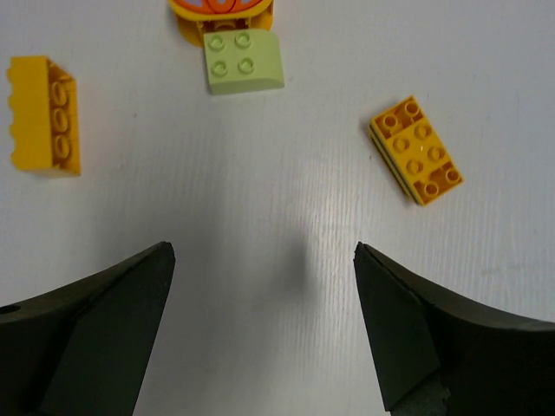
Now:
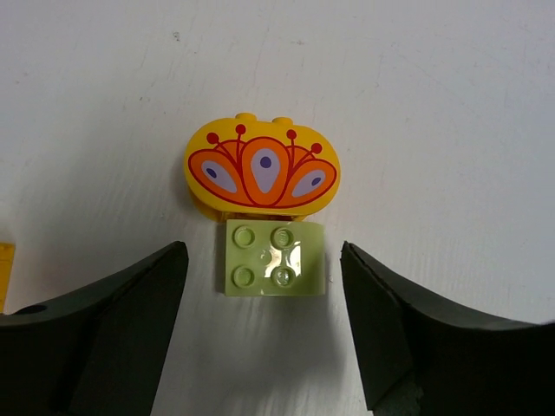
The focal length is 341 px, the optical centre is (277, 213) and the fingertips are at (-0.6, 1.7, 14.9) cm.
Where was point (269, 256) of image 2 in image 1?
[235, 52]
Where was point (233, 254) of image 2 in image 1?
[211, 55]
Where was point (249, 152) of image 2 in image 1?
out of view
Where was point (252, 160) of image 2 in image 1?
out of view
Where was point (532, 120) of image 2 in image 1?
out of view
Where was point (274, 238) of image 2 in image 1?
[237, 40]
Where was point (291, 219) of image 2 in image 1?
[246, 24]
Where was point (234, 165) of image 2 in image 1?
out of view
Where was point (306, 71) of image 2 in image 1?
out of view
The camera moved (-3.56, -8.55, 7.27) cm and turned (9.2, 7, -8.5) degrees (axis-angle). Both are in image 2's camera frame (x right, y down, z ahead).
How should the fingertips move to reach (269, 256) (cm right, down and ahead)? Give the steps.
Match in image 1: (235, 52)
Lens distortion: small
Corrected for the turn = (235, 52) rotated by (-9.2, -7, 8.5) degrees = (215, 105)
Disparity in y = 105 - 256 = -151 px
Pixels from centre = 105 - 213 = -108 px
Depth = (focal length * move down - pixels from centre * move ahead) / disparity = (341 * (-8.55) - (-108) * 7.27) / (-151) = (-2915.55 - (-785.16)) / (-151) = -2130.39 / (-151) = 14.1 cm
Right of the camera = (x - centre x) * depth / focal length = (269 - 277) * 14.1 / 341 = -0.3 cm
Down from the camera = (y - centre y) * depth / focal length = (256 - 213) * 14.1 / 341 = 1.8 cm
Offset = (right, down, depth) - fingertips = (-0.3, 1.8, 14.1) - (-0.6, 1.7, 14.9) = (0.3, 0.1, -0.8) cm
Would the fingertips close on that exact spot? yes
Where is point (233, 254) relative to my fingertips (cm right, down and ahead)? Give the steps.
Match in image 1: (211, 55)
Lens distortion: small
Corrected for the turn = (211, 55) rotated by (-9.2, -7, 8.5) degrees = (192, 104)
Disparity in y = 104 - 254 = -150 px
Pixels from centre = 104 - 213 = -109 px
Depth = (focal length * move down - pixels from centre * move ahead) / disparity = (341 * (-8.55) - (-109) * 7.27) / (-150) = (-2915.55 - (-792.43)) / (-150) = -2123.12 / (-150) = 14.2 cm
Right of the camera = (x - centre x) * depth / focal length = (233 - 277) * 14.2 / 341 = -1.8 cm
Down from the camera = (y - centre y) * depth / focal length = (254 - 213) * 14.2 / 341 = 1.7 cm
Offset = (right, down, depth) - fingertips = (-1.8, 1.7, 14.2) - (-0.6, 1.7, 14.9) = (-1.2, 0.0, -0.7) cm
Would the fingertips close on that exact spot? yes
